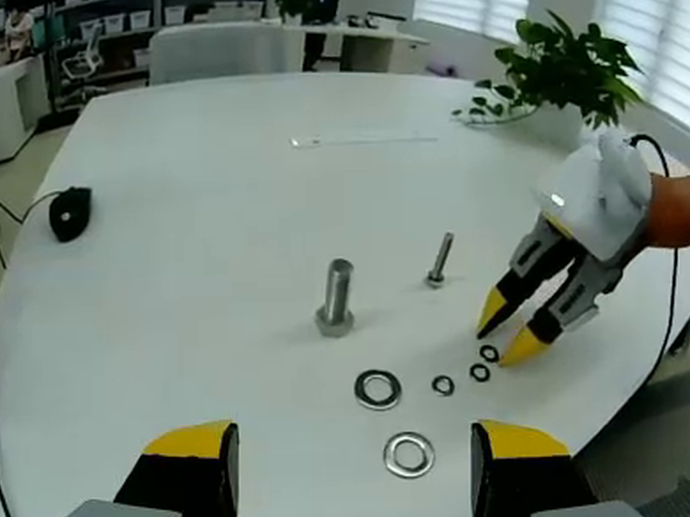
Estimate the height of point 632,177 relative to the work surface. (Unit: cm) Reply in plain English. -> Its height is 19.9 cm.
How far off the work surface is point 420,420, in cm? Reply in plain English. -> Its height is 0.0 cm.
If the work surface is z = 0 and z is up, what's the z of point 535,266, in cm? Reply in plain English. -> Its height is 8.3 cm.
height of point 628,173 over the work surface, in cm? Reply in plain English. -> Its height is 20.0 cm.
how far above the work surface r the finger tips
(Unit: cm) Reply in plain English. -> I'd estimate 13.3 cm.
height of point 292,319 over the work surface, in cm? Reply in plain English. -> It's 0.0 cm up.
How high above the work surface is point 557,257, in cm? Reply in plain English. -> It's 9.8 cm up.
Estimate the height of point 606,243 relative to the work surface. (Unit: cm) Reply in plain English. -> It's 14.9 cm up.
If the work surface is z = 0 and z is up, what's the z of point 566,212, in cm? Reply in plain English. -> Its height is 15.8 cm.
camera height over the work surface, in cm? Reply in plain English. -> It's 25.2 cm up.
